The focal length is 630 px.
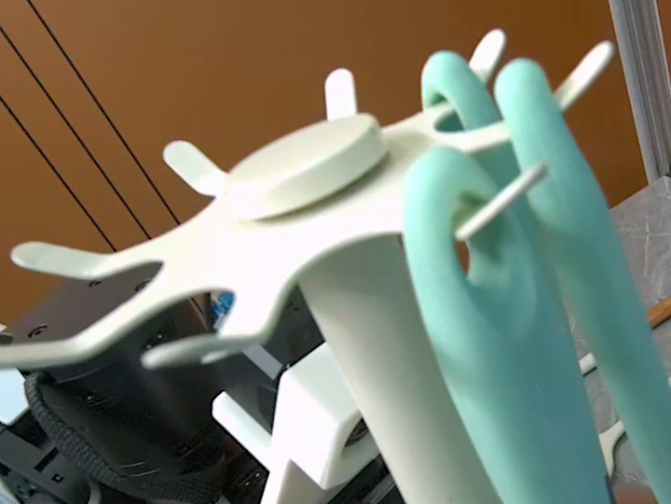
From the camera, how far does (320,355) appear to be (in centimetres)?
15.2

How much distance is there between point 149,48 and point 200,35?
0.169 ft

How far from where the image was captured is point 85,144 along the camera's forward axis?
74.4 cm

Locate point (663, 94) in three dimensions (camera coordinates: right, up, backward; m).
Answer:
(0.454, 0.204, -0.821)

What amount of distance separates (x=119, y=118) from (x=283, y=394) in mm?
639

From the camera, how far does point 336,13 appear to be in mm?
745

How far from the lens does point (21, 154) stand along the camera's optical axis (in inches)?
28.99

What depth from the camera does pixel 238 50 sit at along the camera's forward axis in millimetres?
739

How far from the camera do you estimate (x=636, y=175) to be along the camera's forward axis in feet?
2.870

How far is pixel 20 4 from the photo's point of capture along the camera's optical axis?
70.1 cm

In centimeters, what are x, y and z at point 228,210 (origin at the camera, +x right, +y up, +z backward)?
(-1.9, 0.7, -13.3)

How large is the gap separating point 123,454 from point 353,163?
0.536ft

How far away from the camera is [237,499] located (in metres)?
0.244
